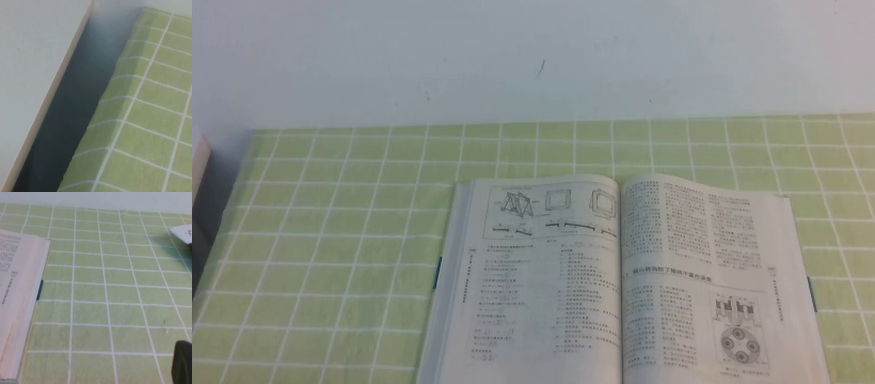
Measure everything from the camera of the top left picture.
point (88, 18) camera depth (m): 0.588
distant one of point (111, 45), point (70, 174): point (111, 45)
spatial distance point (5, 58) to point (16, 64) (m): 0.014
nearer the camera, point (73, 165) or point (5, 58): point (73, 165)
point (29, 57) distance from lens (m): 0.448
